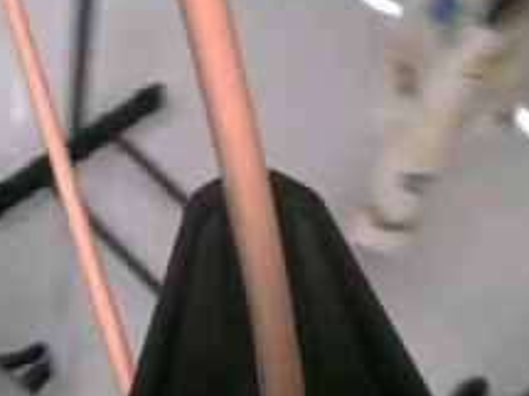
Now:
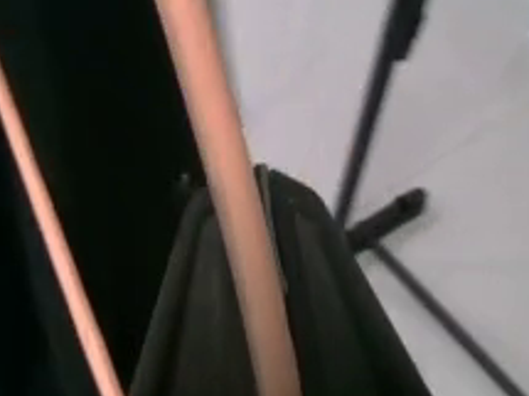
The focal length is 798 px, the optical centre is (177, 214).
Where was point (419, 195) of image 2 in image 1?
[158, 89]
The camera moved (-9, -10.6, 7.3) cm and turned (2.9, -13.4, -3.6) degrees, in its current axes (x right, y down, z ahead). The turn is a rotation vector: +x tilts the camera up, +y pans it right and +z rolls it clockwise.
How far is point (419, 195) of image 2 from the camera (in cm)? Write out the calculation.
Same point in image 1: (158, 89)
Lens distortion: small
With the camera's turn undone = (158, 89) rotated by (-2.9, 13.4, 3.6) degrees = (353, 133)
Shift in x = 353 - 419 = -66 px
Pixels from centre = 353 - 177 = 176 px
Depth = (focal length * move right - pixels from centre * move ahead) / shift = (798 * (-9) - 176 * 7.3) / (-66) = (-7182 - 1284.8) / (-66) = -8466.8 / (-66) = 128.3 cm
